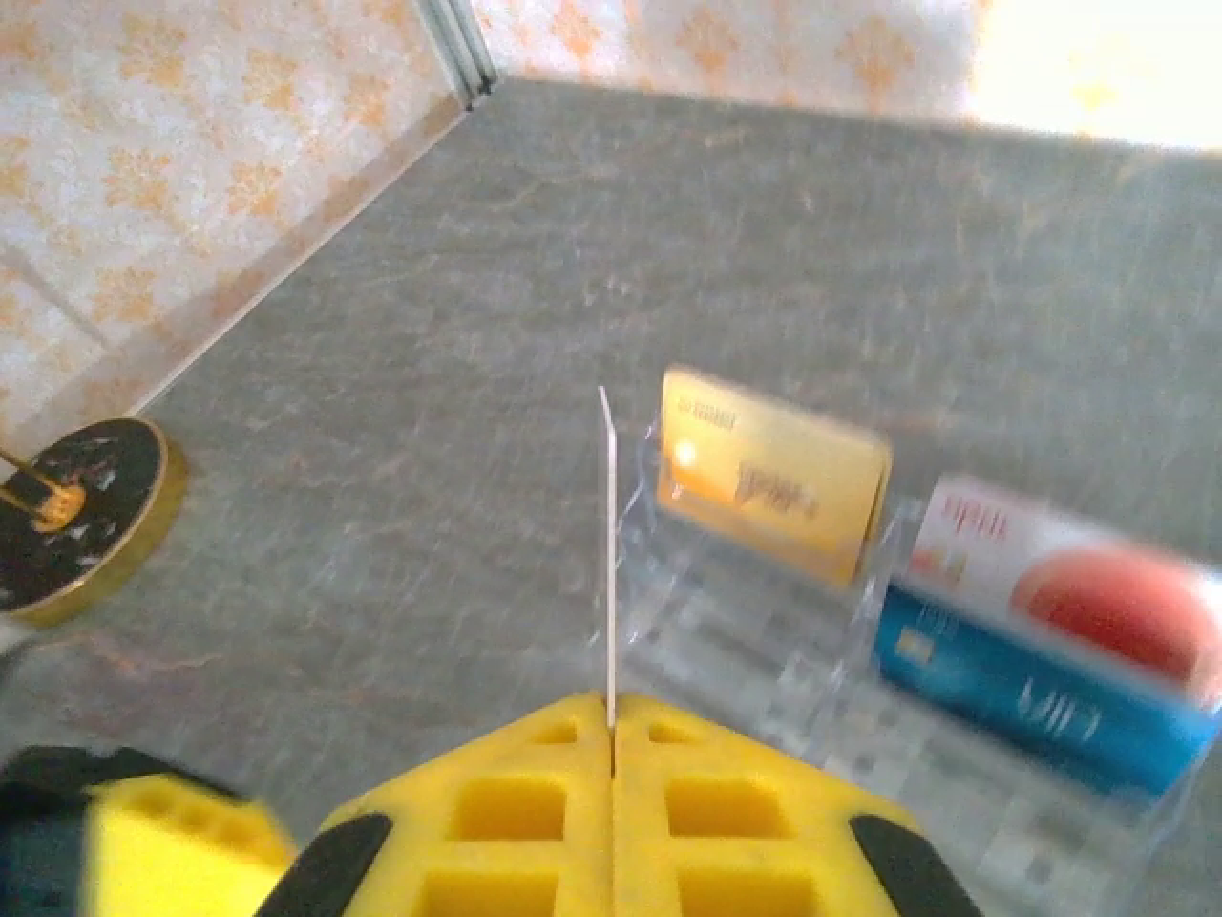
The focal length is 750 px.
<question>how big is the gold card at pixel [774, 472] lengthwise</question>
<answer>Around 8.8cm.</answer>
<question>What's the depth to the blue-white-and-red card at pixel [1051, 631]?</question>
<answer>Around 21.8cm.</answer>
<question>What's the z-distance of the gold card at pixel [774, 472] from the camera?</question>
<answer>Around 26.9cm.</answer>
